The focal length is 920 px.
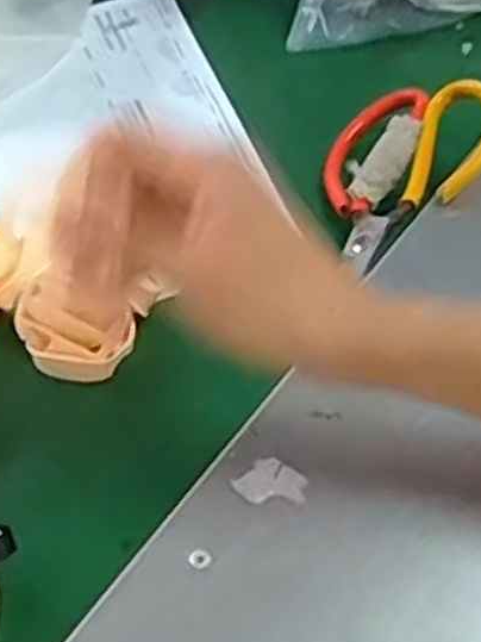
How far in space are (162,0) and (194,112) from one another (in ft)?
0.407

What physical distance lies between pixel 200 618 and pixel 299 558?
2.03 inches

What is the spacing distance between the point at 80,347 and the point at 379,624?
214 millimetres

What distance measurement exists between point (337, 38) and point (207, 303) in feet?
1.185

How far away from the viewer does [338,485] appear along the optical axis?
0.422 meters

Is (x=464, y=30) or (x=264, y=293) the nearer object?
(x=264, y=293)

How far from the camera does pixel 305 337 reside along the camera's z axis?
0.370 m

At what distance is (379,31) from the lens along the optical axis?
2.187 feet

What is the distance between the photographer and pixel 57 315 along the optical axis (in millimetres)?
487

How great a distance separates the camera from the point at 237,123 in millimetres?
630

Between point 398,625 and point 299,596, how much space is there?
0.143ft

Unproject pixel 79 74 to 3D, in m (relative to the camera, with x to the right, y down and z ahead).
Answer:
(-0.112, -0.167, 0.669)

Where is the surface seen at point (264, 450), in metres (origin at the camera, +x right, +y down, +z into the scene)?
(0.012, 0.062, 0.435)

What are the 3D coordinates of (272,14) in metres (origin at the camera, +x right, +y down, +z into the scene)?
(0.022, -0.216, 0.706)

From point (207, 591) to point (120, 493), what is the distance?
0.317 ft

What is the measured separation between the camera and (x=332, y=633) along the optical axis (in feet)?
1.233

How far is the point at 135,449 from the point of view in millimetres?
479

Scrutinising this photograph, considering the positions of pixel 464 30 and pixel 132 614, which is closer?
pixel 132 614

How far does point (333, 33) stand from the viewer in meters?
0.678

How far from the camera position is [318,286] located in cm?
37.1
